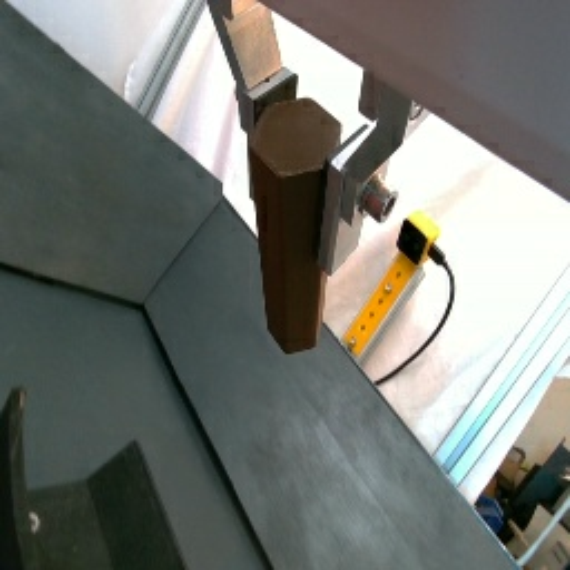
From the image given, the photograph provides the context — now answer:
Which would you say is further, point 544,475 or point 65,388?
point 544,475

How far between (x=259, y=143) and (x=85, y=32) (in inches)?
39.26

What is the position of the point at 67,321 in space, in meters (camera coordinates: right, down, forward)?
(-0.227, 0.028, 0.373)

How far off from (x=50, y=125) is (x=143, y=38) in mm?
694

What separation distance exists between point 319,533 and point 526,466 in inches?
113.40

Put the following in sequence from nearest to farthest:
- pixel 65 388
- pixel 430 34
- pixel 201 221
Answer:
pixel 430 34
pixel 65 388
pixel 201 221

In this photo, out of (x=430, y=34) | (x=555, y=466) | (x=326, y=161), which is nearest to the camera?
(x=430, y=34)

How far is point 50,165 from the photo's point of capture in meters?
0.391

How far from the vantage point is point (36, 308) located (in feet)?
1.157

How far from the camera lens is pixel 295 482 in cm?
37.3

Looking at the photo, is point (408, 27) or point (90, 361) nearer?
point (408, 27)

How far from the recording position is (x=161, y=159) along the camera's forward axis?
1.724 ft

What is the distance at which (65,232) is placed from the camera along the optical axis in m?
0.402

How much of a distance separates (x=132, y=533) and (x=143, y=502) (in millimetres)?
16

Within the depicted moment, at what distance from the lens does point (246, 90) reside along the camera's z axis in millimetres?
123

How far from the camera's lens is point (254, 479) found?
37.1 centimetres

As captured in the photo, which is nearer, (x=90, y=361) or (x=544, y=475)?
(x=90, y=361)

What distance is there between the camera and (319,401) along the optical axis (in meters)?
0.428

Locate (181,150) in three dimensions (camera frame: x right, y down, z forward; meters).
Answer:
(-0.156, -0.166, 0.561)

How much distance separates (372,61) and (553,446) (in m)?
3.192

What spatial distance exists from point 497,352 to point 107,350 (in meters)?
0.493

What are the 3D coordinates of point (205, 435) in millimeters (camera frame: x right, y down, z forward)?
(-83, 128, 401)

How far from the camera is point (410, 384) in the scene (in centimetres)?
51.6
